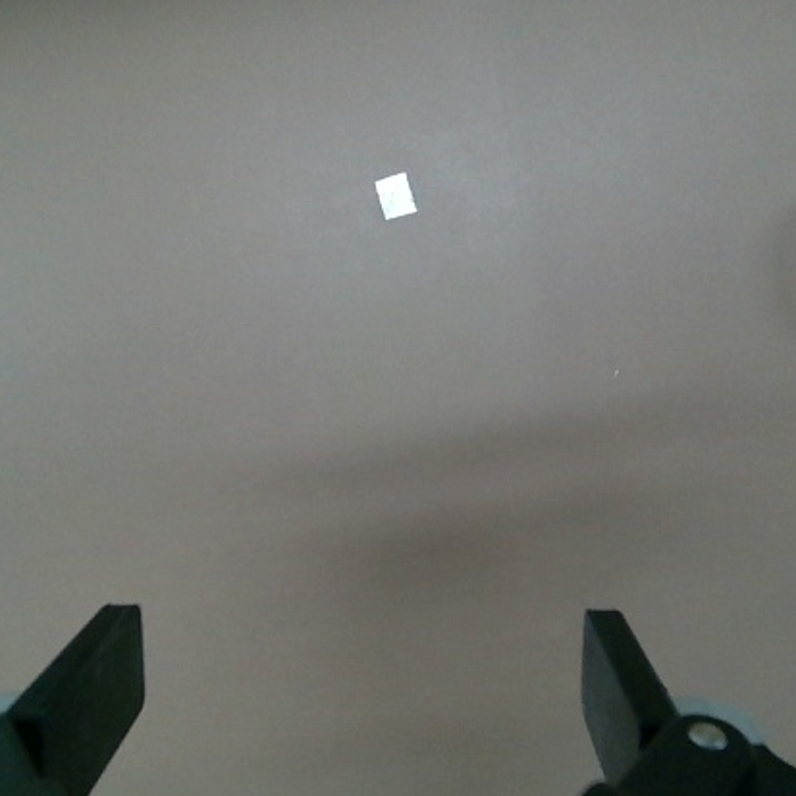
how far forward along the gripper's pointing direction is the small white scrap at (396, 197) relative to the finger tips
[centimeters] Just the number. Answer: 40.3
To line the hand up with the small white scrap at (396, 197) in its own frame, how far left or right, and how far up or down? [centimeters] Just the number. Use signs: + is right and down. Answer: (-0.3, -13.4)
